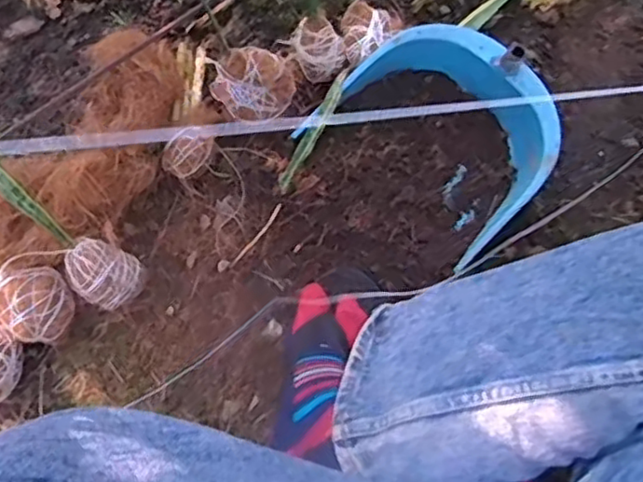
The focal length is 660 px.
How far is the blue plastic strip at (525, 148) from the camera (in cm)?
77.8
